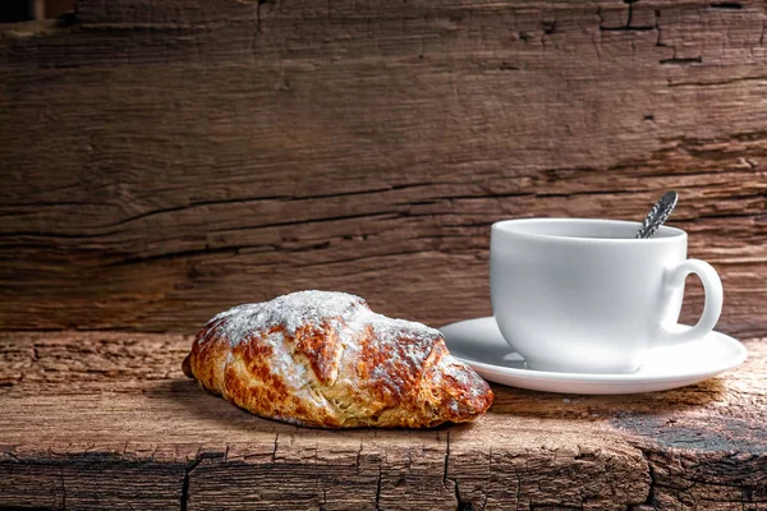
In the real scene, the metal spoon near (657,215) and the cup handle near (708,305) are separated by eight centimetres, point to point.
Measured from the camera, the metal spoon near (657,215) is seventy-two centimetres away.
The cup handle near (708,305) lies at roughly sixty-seven centimetres from the camera.
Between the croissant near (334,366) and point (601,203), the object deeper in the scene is point (601,203).
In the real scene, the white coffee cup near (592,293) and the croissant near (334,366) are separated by thirteen centimetres, point to point.
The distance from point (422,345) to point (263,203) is twenty-one centimetres.
